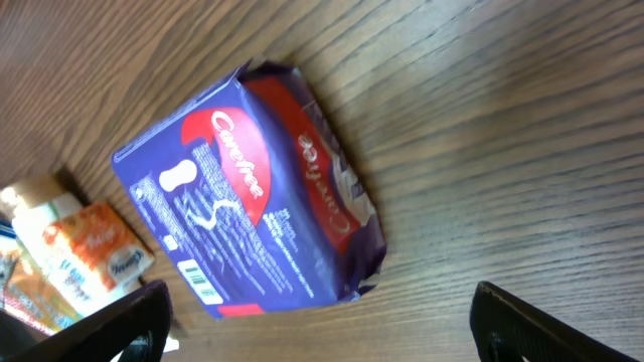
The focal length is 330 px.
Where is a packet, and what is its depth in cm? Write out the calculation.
Pixel: (235, 174)
Edges: (193, 98), (314, 305)
Apparent span = sqrt((314 - 193)**2 + (305 - 98)**2) = 240 px
Physical span ~ 10.3 cm
Depth = focal length * physical span / apparent span = 330 * 10.3 / 240 = 14.2 cm
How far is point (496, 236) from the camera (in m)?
0.17
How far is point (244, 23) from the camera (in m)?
0.18
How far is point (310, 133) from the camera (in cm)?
14.8
